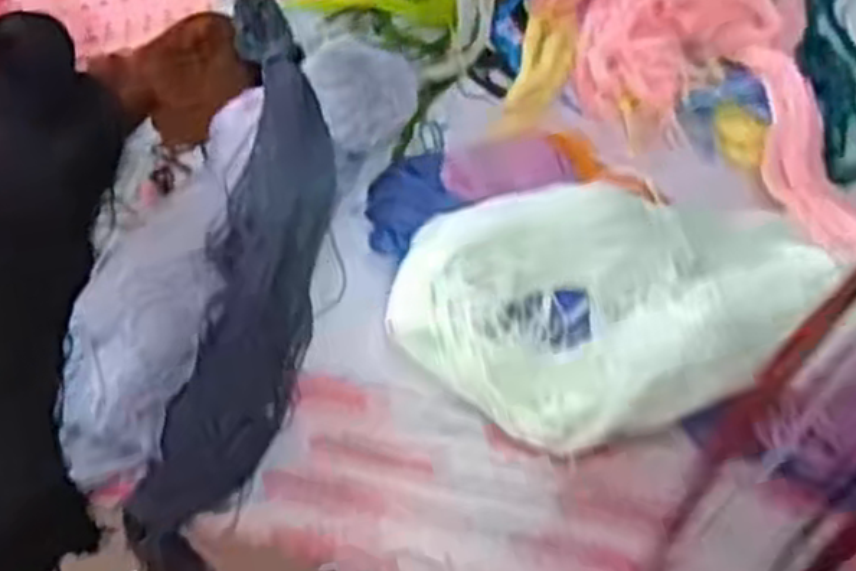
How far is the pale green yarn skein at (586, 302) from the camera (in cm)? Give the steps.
Endpoints: (414, 362), (813, 242)
Actual span ≈ 26.7 cm
Span in pixels = √((813 − 414)² + (362 − 242)²) = 417 px
Focal length ≈ 1060 px
Distance from the camera = focal length × actual span / span in pixels = 1060 × 26.7 / 417 = 67.9 cm
